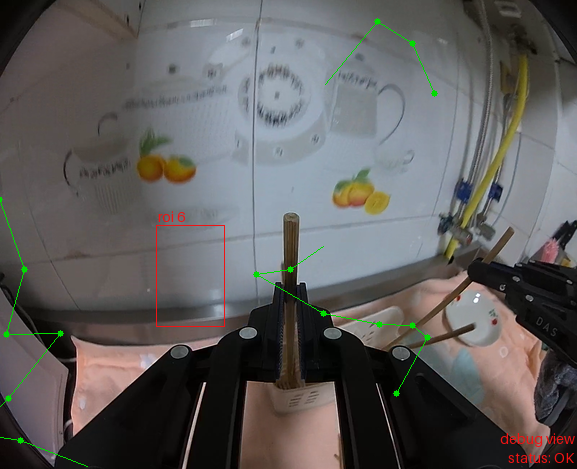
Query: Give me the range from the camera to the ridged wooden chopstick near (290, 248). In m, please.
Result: 0.105 meters
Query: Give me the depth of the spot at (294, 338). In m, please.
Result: 0.121 meters
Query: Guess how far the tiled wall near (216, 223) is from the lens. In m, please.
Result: 0.246 meters
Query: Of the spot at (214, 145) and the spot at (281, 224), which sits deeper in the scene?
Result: The spot at (281, 224)
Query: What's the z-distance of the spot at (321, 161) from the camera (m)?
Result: 0.245 meters
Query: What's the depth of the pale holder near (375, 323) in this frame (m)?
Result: 0.282 meters
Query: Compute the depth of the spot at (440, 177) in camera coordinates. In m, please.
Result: 0.321 meters
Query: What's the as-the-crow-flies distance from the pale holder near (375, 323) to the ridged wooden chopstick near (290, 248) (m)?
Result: 0.246 meters
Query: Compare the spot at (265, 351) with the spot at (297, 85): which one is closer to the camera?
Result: The spot at (265, 351)
